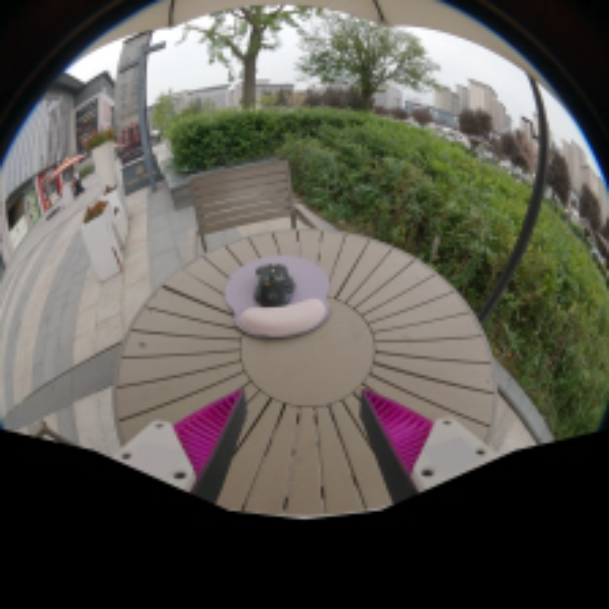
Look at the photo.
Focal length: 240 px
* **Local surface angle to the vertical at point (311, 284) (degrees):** 89 degrees
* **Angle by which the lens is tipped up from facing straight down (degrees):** 43 degrees
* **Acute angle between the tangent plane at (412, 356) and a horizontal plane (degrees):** 0 degrees
